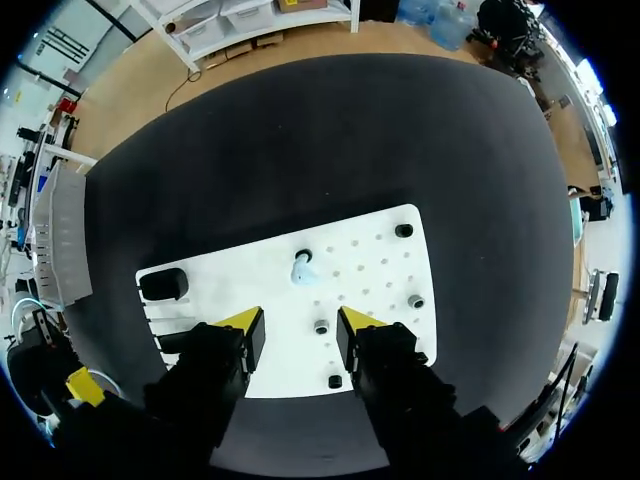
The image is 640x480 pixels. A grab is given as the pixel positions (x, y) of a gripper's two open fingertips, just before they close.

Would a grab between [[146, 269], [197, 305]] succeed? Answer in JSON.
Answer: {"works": true}

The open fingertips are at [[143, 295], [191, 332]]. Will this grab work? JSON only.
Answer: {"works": false, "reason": "slips"}

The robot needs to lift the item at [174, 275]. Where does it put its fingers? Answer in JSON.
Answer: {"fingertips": [[164, 258], [176, 307]]}

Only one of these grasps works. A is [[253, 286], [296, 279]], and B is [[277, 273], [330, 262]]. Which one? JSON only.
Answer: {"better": "B", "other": "finger_hits_object"}

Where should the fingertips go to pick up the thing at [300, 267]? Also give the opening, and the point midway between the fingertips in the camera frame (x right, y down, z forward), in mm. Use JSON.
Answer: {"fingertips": [[280, 268], [326, 260]], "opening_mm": 35, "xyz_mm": [-3, 23, 157]}

